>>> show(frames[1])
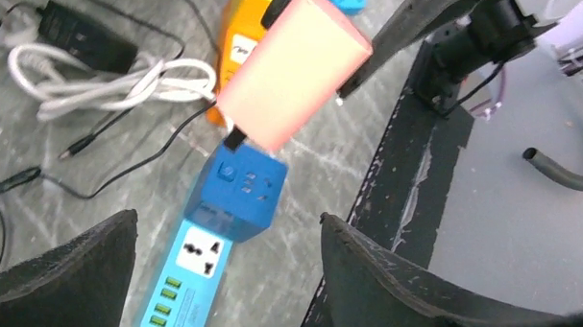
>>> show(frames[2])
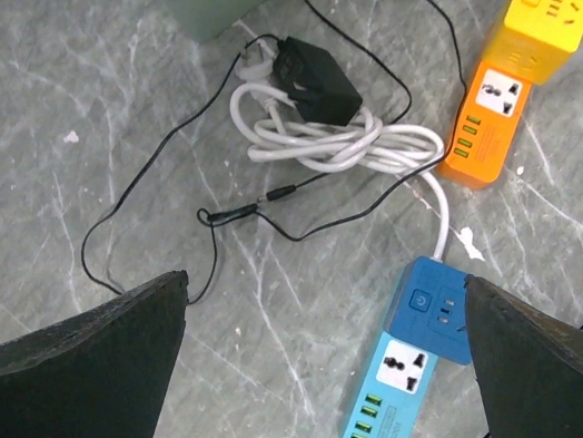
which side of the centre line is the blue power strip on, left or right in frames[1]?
Left
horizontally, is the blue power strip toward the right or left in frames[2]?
Right
